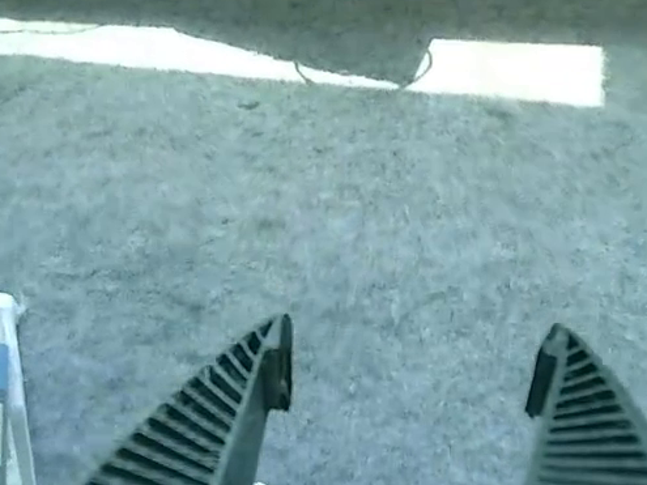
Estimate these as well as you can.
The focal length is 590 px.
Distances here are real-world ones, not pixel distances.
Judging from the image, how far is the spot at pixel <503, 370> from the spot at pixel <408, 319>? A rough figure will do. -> Approximately 0.05m
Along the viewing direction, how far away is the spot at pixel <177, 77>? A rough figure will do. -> Approximately 0.41m
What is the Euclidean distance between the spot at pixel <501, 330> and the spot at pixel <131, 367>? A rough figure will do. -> Approximately 0.18m
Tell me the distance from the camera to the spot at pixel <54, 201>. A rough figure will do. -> Approximately 0.35m
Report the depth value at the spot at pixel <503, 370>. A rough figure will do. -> Approximately 0.27m
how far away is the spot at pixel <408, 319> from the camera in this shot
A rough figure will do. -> Approximately 0.29m
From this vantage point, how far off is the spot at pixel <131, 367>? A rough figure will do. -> Approximately 0.29m
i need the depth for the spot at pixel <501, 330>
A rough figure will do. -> Approximately 0.28m
